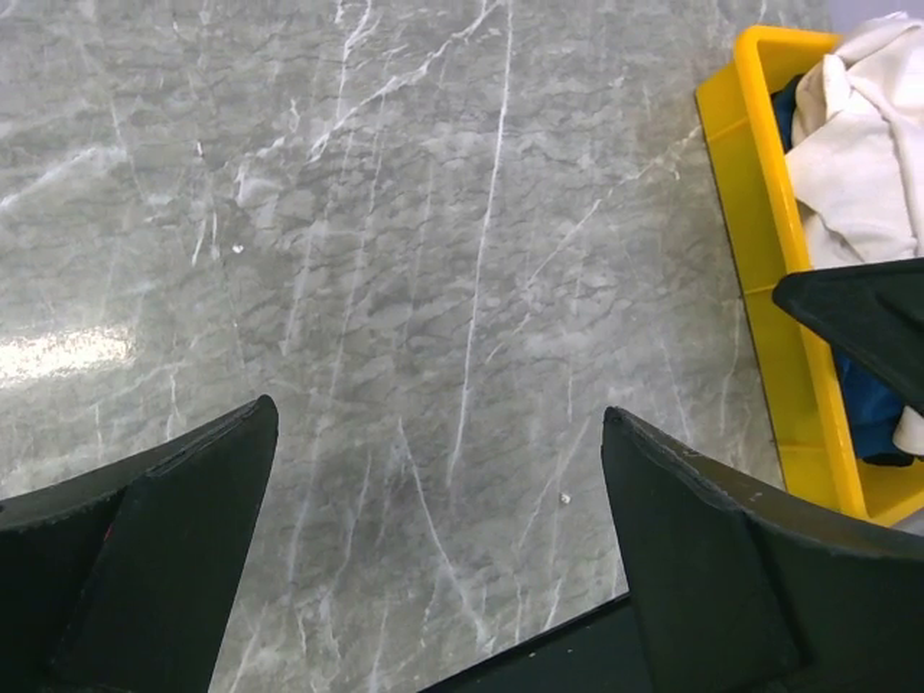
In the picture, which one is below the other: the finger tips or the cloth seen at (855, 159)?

the finger tips

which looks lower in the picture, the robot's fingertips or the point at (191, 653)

the point at (191, 653)

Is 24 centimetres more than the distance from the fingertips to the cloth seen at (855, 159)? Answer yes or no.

no

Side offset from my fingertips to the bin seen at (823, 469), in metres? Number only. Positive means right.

0.270

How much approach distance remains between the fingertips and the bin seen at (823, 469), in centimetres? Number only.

11.5

